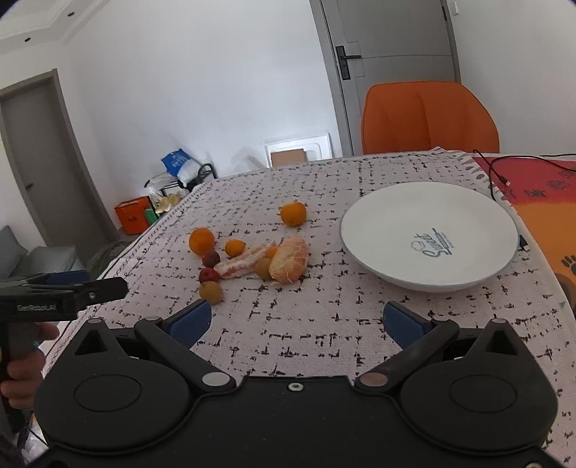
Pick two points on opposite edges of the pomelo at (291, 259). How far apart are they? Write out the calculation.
Physical size ≈ 3.9 cm
Endpoints: (276, 252), (307, 268)
Size in the image = √((307 - 276)² + (268 - 252)²) = 35 px
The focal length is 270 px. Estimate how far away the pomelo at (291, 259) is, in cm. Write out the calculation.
Distance = focal length × physical size / size in the image = 270 × 3.9 / 35 = 30.1 cm
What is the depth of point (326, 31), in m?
1.303
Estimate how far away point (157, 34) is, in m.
1.404
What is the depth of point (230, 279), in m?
0.321
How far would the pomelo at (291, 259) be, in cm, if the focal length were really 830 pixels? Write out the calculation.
Distance = focal length × physical size / size in the image = 830 × 3.9 / 35 = 92.5 cm
